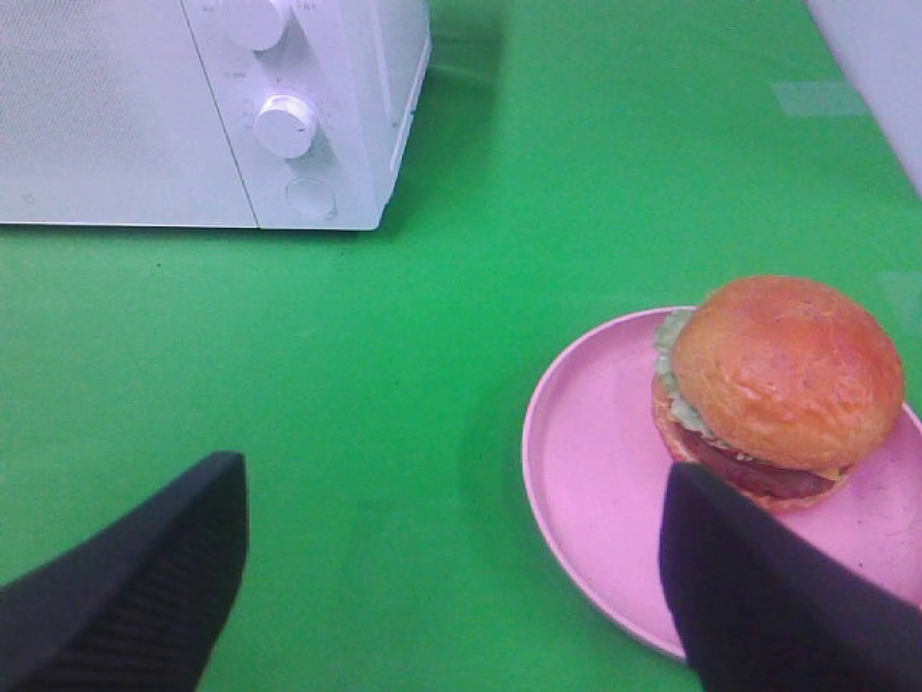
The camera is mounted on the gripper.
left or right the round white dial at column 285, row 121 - Left
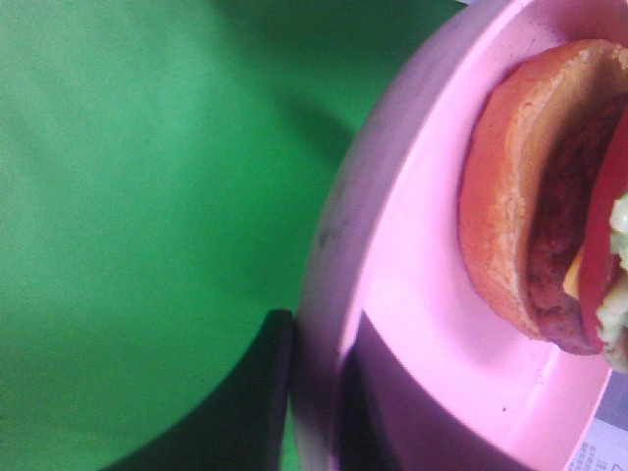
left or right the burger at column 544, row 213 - Right
